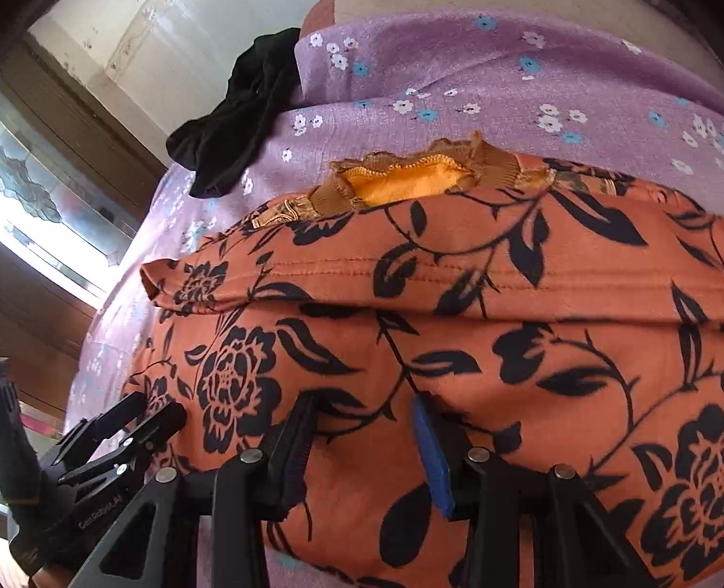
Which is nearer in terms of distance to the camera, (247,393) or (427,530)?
(427,530)

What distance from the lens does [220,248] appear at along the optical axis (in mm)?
199

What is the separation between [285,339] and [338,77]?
36.9 centimetres

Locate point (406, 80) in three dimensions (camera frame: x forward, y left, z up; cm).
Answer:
(29.9, -5.5, 27.2)

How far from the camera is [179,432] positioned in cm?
14.8

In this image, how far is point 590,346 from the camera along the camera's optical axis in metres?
0.085

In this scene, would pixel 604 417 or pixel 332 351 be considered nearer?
pixel 604 417

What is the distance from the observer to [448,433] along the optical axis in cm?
8.1

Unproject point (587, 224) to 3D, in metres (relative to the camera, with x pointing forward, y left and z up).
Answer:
(0.091, -0.089, 0.030)

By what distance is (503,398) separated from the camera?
93 mm

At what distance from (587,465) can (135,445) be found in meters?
0.211

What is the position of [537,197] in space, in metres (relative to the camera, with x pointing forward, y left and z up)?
(0.107, -0.075, 0.043)

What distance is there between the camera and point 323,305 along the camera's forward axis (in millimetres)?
141

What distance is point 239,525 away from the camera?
0.045 metres

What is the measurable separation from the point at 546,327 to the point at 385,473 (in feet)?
0.272

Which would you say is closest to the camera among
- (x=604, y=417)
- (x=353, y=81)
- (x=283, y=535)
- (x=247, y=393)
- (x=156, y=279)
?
(x=604, y=417)

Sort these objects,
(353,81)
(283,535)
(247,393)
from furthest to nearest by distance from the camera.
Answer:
(353,81) > (247,393) > (283,535)

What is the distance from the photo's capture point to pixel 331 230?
5.44 inches

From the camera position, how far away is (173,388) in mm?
175

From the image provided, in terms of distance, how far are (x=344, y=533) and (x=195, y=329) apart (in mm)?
169

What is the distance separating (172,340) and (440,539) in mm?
227

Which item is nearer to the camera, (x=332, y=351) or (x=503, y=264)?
(x=503, y=264)

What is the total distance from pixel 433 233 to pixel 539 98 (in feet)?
0.786
